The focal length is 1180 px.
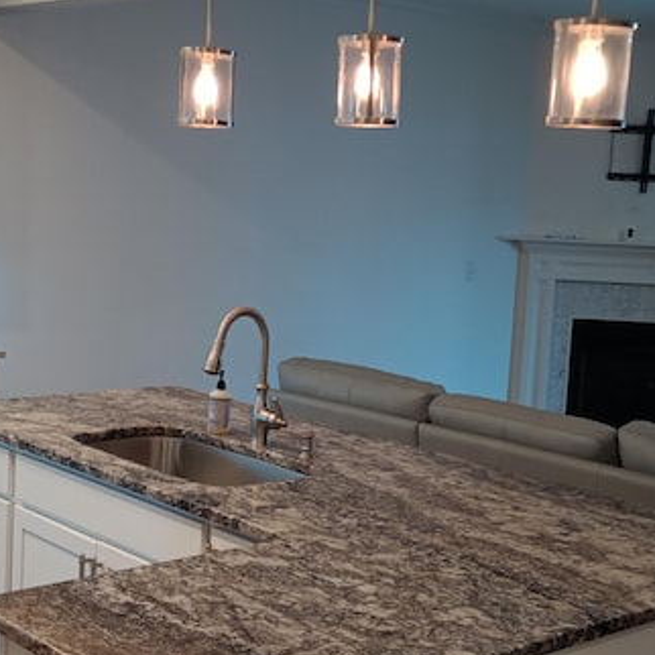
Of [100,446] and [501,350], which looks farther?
[501,350]

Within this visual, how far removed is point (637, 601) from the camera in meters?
2.05

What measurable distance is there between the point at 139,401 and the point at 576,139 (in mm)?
4729

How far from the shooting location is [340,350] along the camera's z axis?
267 inches

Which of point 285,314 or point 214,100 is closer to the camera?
point 214,100

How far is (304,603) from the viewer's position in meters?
1.94

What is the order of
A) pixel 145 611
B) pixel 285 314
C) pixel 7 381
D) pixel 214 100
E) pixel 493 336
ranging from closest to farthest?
pixel 145 611
pixel 214 100
pixel 7 381
pixel 285 314
pixel 493 336

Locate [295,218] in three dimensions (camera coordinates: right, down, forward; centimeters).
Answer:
(-17, -59, 646)

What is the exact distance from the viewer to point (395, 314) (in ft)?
23.1

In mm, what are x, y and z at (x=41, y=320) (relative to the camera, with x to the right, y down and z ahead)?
(-1331, -33, 5436)

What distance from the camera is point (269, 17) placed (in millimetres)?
6160

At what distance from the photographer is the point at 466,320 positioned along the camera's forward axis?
24.6 feet

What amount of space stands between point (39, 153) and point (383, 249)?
2.32 m

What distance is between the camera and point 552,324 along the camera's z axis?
7.71 meters

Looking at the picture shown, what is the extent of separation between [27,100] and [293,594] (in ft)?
12.5

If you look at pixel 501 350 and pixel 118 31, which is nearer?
pixel 118 31

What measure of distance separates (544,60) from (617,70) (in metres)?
5.40

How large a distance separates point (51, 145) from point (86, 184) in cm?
25

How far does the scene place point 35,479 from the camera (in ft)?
10.2

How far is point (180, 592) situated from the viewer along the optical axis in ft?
6.41

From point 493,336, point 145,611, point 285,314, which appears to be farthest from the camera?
point 493,336

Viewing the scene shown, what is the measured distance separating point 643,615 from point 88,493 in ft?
4.71

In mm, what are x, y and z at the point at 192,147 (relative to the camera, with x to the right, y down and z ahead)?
(-681, -905, 5910)
